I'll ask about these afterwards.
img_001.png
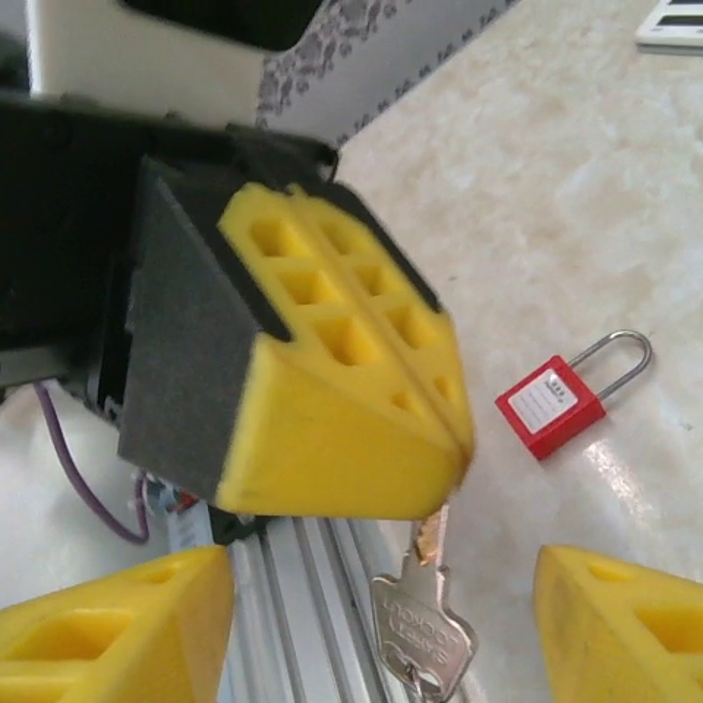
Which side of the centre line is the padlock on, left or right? right
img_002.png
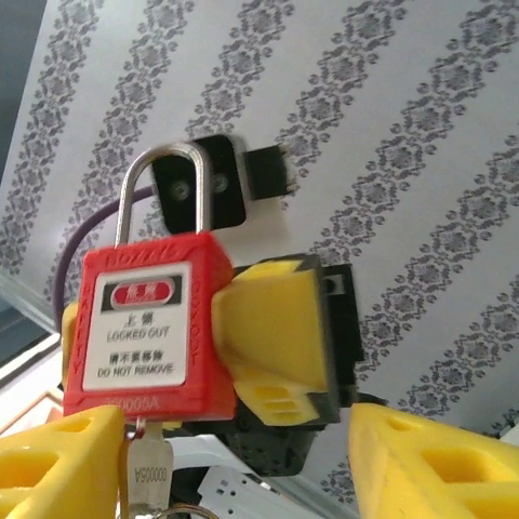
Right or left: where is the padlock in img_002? left
